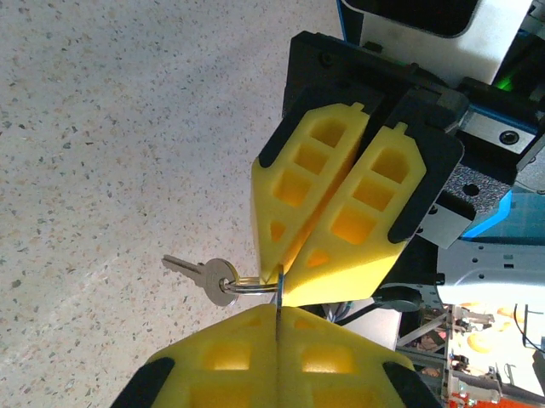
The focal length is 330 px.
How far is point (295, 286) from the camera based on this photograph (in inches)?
3.73

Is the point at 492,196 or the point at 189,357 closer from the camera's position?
the point at 189,357

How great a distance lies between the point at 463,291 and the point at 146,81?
0.366 meters

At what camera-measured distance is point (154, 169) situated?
0.219 meters

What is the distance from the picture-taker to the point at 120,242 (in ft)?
0.649

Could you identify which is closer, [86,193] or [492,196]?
[492,196]

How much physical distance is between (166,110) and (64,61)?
6.8cm

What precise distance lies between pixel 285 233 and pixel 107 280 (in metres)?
0.140

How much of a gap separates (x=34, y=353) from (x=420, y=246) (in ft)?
1.232

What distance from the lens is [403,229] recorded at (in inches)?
3.70

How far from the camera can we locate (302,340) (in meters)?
0.070

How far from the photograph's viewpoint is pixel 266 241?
0.100 m

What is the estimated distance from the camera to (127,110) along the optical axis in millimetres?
201

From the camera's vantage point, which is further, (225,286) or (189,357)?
(225,286)

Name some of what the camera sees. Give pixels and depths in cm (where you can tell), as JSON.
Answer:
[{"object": "key ring", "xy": [256, 286]}, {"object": "small silver key", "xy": [205, 275], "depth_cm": 12.1}]

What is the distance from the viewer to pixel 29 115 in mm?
156

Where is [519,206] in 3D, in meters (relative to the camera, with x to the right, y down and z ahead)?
(0.430, 0.006, 0.571)

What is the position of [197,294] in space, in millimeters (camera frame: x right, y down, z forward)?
(-58, 70, 254)
